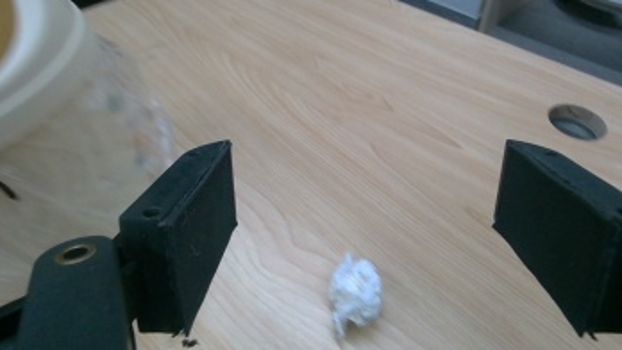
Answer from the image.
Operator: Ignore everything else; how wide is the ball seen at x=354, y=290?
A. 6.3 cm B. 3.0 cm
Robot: B. 3.0 cm
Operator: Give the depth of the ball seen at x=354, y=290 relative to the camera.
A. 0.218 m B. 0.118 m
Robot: A. 0.218 m
